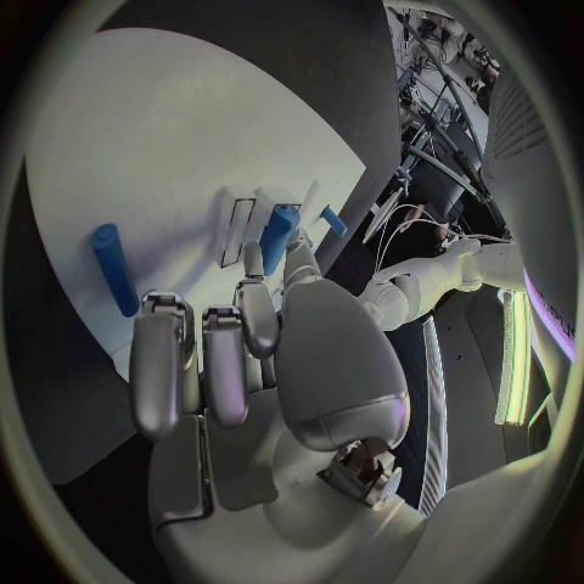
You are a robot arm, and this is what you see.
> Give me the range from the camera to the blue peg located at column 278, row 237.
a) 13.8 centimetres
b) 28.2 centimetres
a
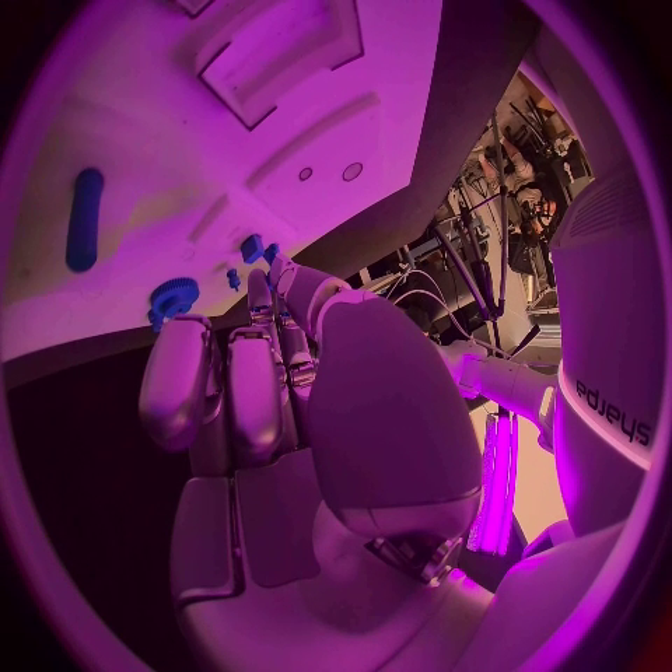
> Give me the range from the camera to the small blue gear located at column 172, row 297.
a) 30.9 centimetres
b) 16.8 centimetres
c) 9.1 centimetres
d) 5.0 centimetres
b
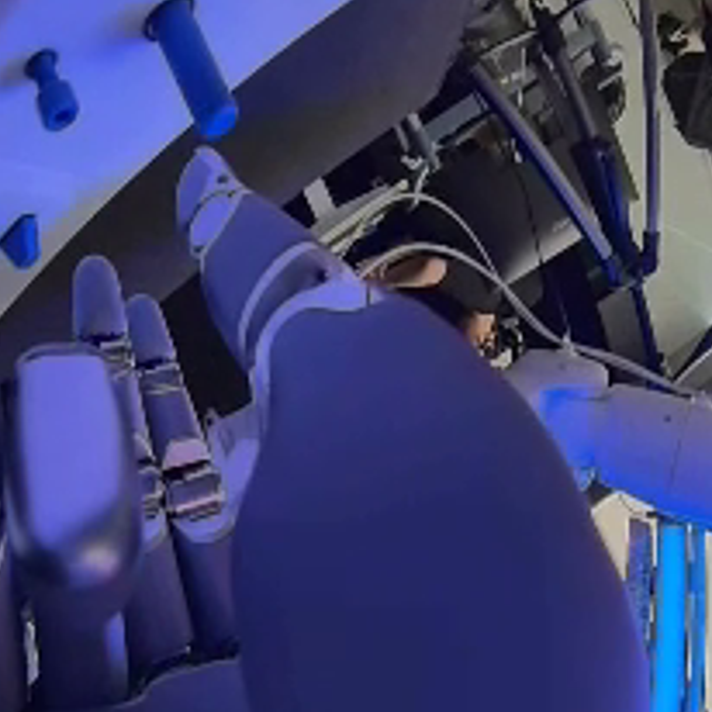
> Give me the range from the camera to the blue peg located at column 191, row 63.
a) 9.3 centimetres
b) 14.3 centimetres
b
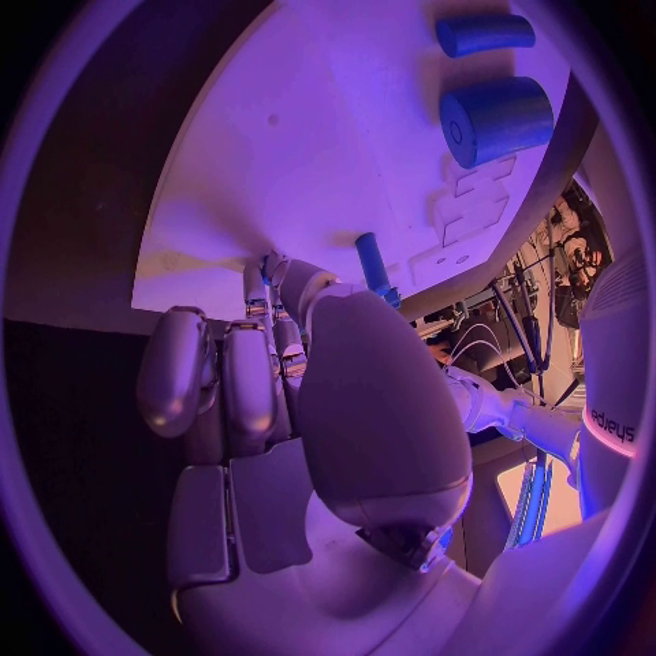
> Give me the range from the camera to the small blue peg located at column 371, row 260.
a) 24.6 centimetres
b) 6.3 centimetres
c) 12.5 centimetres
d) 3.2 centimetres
c
